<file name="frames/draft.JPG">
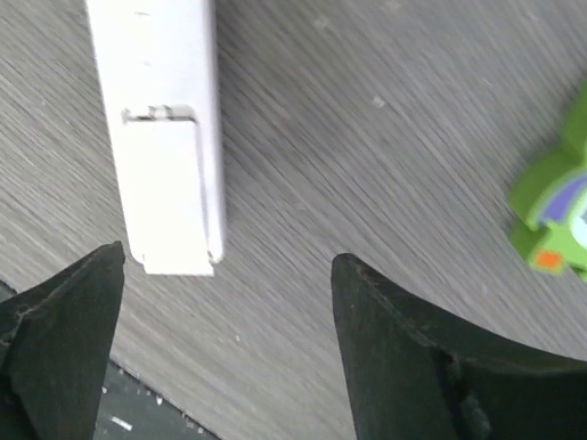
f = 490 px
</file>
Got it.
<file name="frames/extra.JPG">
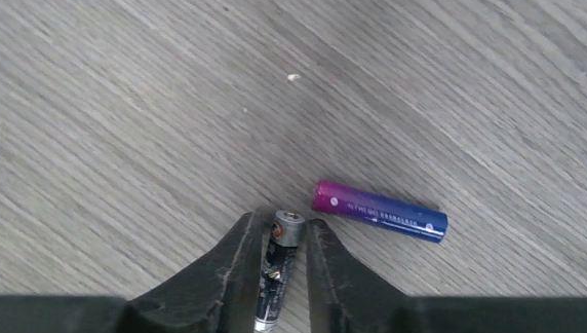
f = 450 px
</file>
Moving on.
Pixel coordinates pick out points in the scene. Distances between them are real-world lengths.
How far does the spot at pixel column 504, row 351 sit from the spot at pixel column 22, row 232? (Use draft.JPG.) A string stretched from the spot at pixel column 22, row 232 to the spot at pixel column 504, row 351 would measure 18.8 cm.
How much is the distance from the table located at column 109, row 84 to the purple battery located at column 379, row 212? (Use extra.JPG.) The 3D distance between the table located at column 109, row 84 and the purple battery located at column 379, row 212 comes to 9.7 cm.
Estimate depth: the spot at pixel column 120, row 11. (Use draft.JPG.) Looking through the camera, the spot at pixel column 120, row 11 is about 13.6 cm away.
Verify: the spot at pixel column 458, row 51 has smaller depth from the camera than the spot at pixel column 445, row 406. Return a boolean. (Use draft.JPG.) False
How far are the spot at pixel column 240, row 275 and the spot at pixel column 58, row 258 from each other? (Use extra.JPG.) distance from the spot at pixel column 240, row 275 to the spot at pixel column 58, row 258 is roughly 10.3 cm
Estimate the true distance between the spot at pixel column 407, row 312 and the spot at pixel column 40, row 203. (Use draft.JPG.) A straight line from the spot at pixel column 407, row 312 to the spot at pixel column 40, row 203 would be 15.7 cm long.
